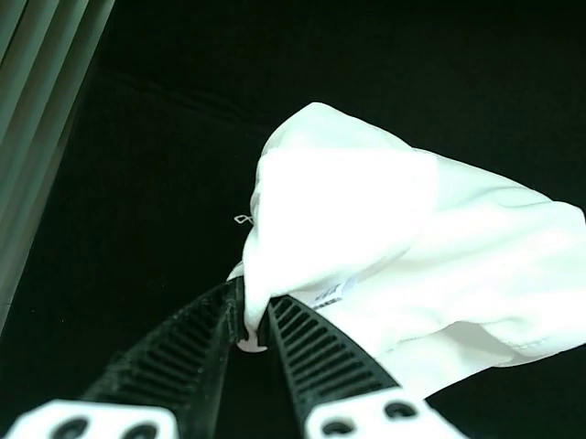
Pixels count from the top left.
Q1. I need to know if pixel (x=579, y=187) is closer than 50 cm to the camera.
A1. yes

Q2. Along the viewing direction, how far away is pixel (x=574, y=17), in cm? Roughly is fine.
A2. Estimated at 22 cm.

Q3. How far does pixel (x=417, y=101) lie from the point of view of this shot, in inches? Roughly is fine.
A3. I'd estimate 10 in.

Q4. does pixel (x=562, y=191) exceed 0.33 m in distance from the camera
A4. no

